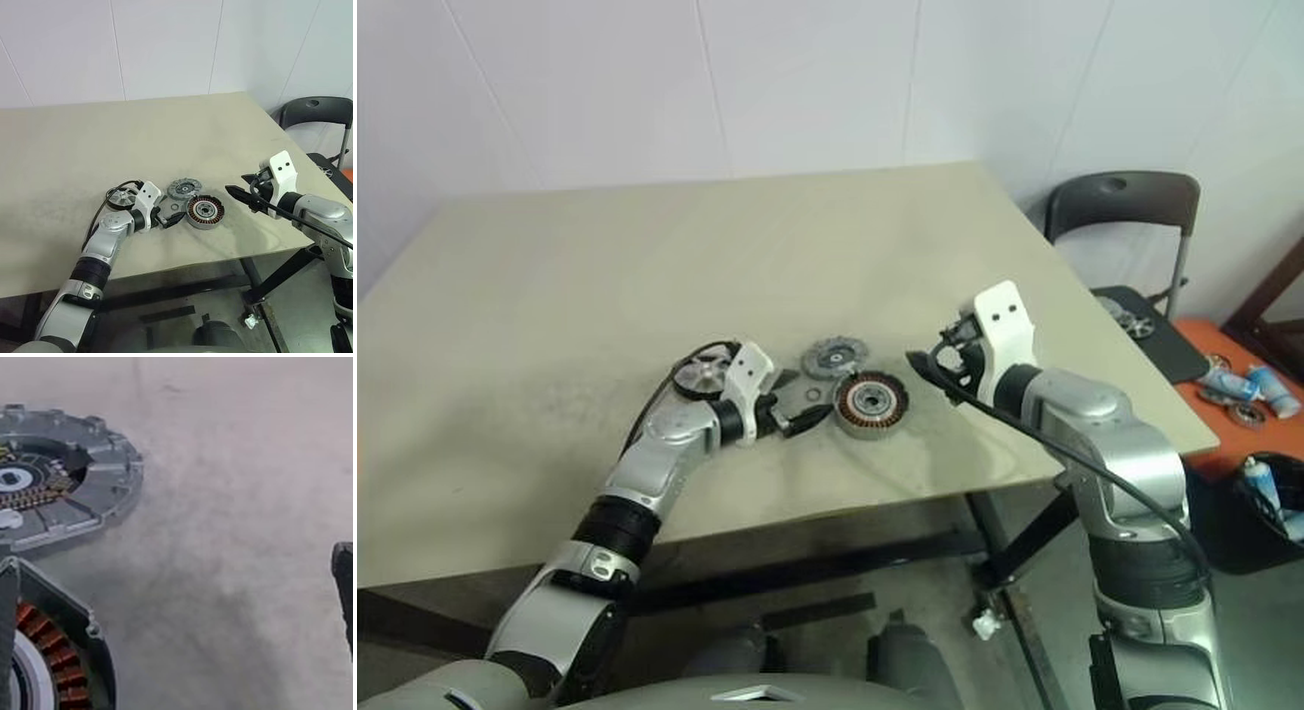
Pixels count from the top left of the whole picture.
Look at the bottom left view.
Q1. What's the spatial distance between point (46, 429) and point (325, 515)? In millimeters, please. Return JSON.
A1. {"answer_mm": 108}

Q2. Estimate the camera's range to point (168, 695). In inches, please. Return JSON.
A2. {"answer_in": 8.0}

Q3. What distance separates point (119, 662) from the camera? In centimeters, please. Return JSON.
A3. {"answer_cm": 20.9}

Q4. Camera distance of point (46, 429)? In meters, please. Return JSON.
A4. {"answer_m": 0.260}

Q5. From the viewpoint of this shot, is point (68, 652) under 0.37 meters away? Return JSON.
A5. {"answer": true}

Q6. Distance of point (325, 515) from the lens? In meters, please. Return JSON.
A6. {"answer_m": 0.251}

